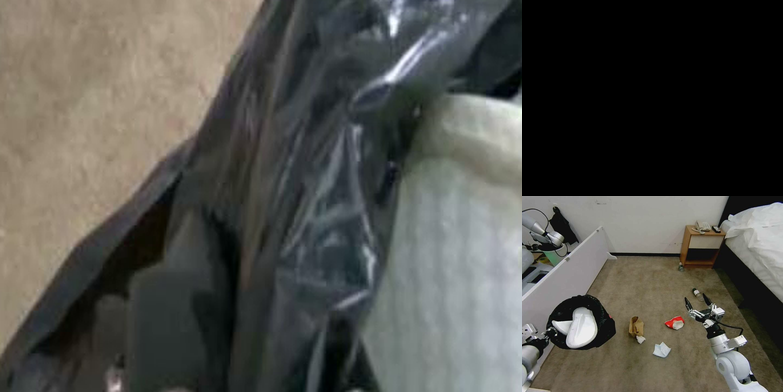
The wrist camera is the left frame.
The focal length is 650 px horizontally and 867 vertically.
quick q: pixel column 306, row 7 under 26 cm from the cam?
Yes
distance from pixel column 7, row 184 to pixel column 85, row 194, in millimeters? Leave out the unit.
76
